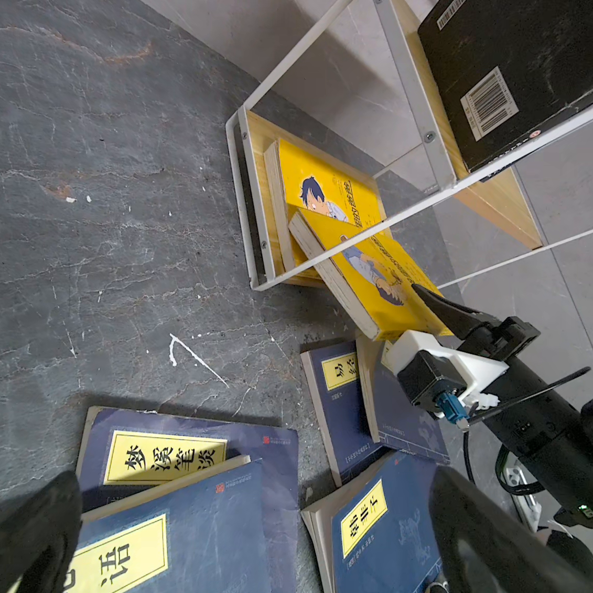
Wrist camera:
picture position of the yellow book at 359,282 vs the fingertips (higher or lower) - higher
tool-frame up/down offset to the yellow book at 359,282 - 4.8 cm down
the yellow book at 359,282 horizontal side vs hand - right
